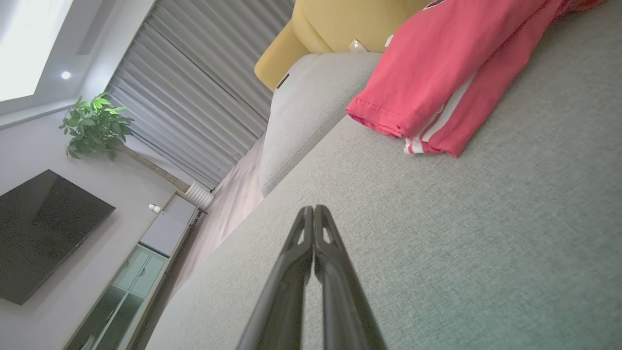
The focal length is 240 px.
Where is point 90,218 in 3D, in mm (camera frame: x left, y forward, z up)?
(2207, 2317, -239)

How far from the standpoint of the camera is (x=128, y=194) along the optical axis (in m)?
2.956

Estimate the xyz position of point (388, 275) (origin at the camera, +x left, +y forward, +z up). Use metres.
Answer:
(-0.056, 0.173, -0.059)

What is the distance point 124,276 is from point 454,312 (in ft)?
8.285

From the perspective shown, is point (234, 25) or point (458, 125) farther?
point (234, 25)

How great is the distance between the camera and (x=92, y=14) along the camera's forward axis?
266.4 cm

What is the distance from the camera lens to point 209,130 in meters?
3.829

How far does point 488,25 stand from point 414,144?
0.328 ft

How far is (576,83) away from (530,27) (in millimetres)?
59

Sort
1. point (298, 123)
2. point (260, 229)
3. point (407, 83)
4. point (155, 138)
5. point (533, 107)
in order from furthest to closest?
point (155, 138)
point (298, 123)
point (260, 229)
point (407, 83)
point (533, 107)

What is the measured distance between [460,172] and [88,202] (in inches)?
129.70

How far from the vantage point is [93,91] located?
3.374m

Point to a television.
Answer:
[43,234]

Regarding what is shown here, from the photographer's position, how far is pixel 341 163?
1.016ft

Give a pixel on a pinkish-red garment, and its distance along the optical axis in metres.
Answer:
(452, 73), 0.182 metres

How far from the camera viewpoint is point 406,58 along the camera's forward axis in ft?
0.778

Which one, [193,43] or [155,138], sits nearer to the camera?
[193,43]

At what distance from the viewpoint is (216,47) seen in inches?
129.50

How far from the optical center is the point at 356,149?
301 millimetres
